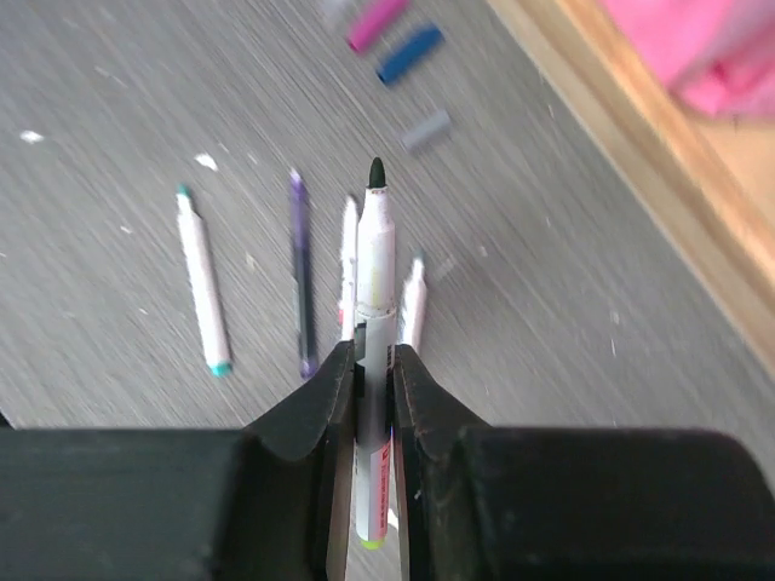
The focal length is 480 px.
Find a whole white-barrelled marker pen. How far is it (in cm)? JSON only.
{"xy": [189, 223], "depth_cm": 27.5}
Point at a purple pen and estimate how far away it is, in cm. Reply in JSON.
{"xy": [299, 205], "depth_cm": 27.4}
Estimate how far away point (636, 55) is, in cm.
22.5
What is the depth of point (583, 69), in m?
0.242
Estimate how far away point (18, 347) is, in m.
0.284
